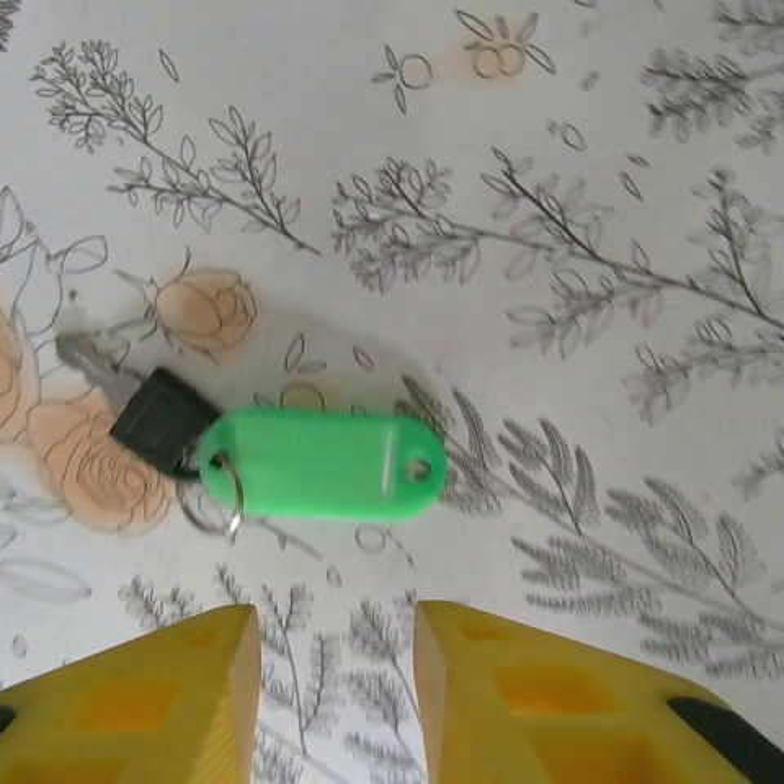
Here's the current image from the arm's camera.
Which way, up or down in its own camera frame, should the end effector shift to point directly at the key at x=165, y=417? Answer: Up
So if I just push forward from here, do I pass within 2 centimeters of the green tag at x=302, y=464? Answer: Yes
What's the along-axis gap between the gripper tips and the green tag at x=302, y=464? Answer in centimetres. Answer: 3.7 centimeters
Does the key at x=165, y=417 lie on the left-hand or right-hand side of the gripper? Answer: Left
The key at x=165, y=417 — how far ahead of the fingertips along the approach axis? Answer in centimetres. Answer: 4.2 centimeters
